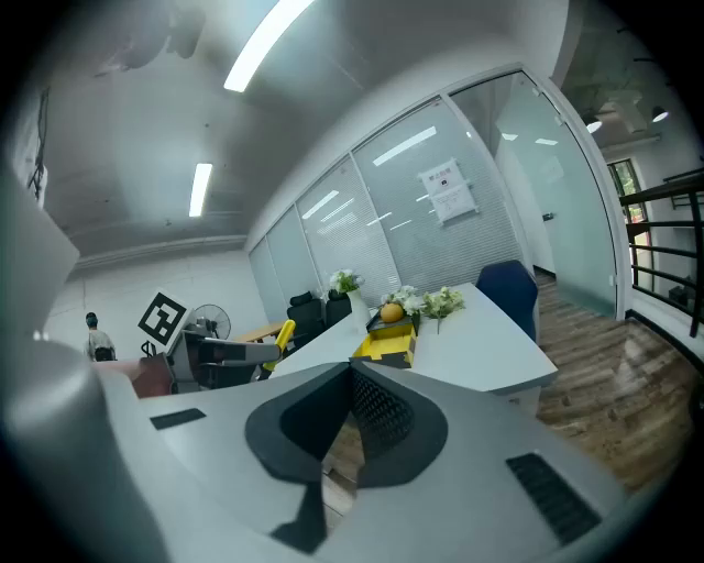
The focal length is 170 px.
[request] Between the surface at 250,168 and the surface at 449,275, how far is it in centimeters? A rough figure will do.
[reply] About 346 cm apart.
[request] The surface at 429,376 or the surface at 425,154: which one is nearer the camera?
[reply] I'd say the surface at 429,376.
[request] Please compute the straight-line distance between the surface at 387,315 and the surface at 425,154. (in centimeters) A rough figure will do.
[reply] 145 cm
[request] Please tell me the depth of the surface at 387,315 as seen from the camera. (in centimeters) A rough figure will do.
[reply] I'd estimate 68 cm.
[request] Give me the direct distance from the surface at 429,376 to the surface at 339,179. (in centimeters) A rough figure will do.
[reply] roughly 204 cm
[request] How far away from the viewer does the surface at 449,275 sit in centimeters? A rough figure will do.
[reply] It's 132 cm away.
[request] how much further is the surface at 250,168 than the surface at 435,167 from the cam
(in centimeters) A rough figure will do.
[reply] Something like 119 cm.
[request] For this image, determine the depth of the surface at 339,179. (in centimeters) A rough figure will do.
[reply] Depth: 178 cm.
